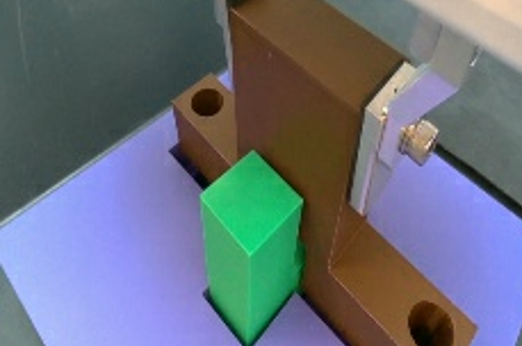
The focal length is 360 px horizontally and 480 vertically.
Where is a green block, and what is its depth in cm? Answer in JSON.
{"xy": [254, 256], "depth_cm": 13.2}
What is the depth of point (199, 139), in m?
0.200
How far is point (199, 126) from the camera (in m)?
0.197
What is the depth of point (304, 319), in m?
0.180
